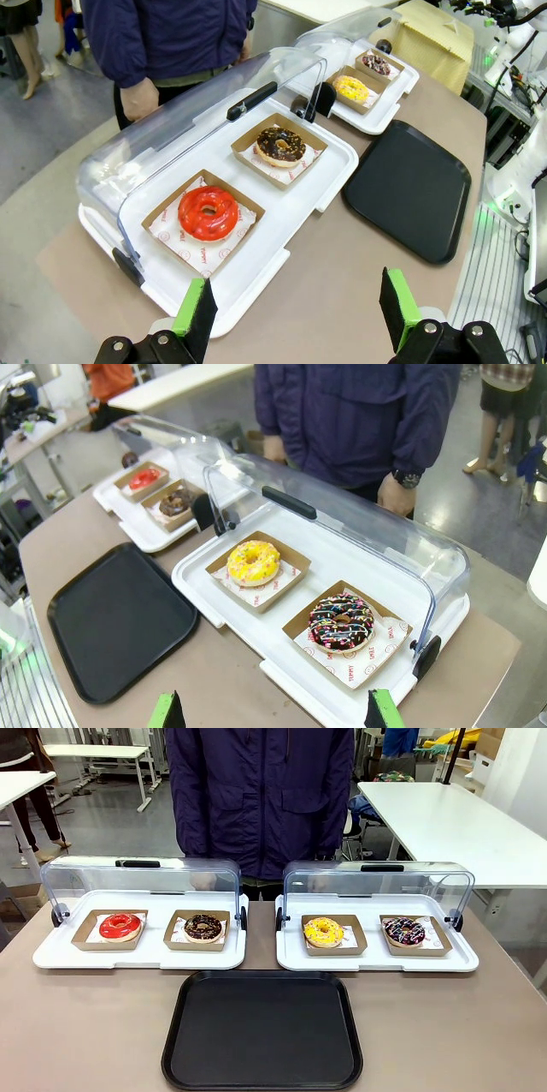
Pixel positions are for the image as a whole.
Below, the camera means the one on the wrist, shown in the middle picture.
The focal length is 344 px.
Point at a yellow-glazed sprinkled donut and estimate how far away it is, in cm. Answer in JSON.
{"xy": [253, 563], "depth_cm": 58.3}
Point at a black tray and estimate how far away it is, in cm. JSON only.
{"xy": [117, 620], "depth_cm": 58.7}
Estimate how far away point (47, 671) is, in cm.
66.5
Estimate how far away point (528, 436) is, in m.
2.02
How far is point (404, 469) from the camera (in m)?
0.69
